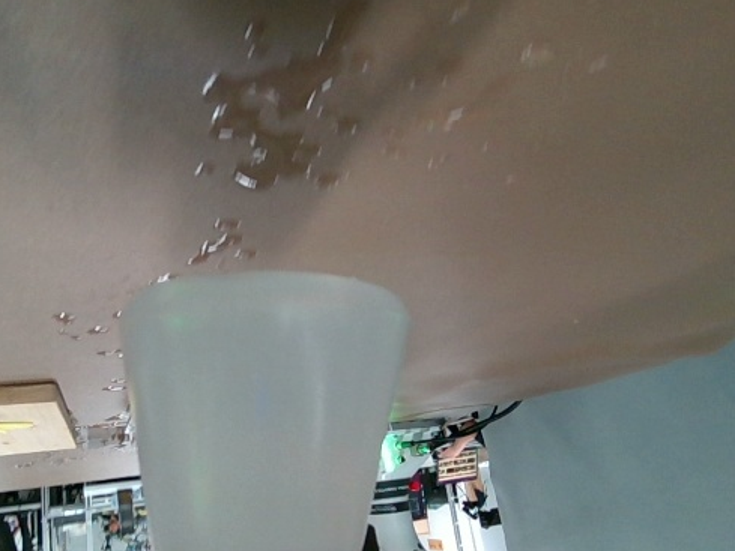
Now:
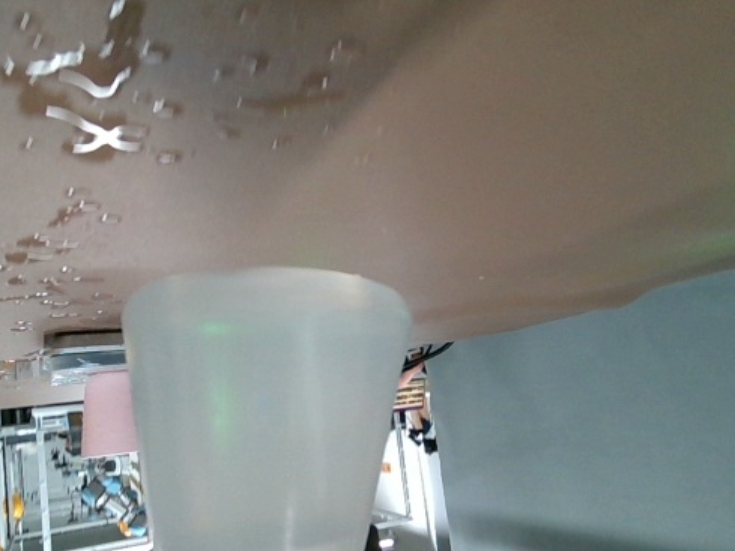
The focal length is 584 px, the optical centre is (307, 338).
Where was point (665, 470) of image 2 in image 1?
out of view
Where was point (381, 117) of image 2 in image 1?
[542, 130]
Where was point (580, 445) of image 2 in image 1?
[660, 511]
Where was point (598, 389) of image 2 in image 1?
[675, 450]
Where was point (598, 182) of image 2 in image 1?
[730, 202]
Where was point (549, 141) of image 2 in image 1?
[696, 154]
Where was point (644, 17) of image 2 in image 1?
out of view
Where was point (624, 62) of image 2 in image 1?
out of view
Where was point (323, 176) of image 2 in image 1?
[464, 201]
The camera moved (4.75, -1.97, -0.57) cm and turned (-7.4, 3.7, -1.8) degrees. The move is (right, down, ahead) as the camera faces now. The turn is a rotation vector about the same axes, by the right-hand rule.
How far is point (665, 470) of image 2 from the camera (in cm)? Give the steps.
Same point in image 1: out of view, so can't triangulate
Depth ≈ 140.2 cm
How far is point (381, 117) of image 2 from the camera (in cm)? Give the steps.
Same point in image 1: (542, 130)
Lens distortion: small
Corrected for the turn = (542, 130) rotated by (7.4, -3.7, 1.8) degrees = (519, 54)
Shift in x = 519 − 381 = 138 px
Pixels from centre = 519 − 307 = 212 px
Depth = (focal length × move right − pixels from centre × move ahead) ÷ shift = (584 × 4.75 − 212 × (-0.57)) ÷ 138 = (2774 − (-120.84)) ÷ 138 = 2894.84 ÷ 138 = 21.0 cm
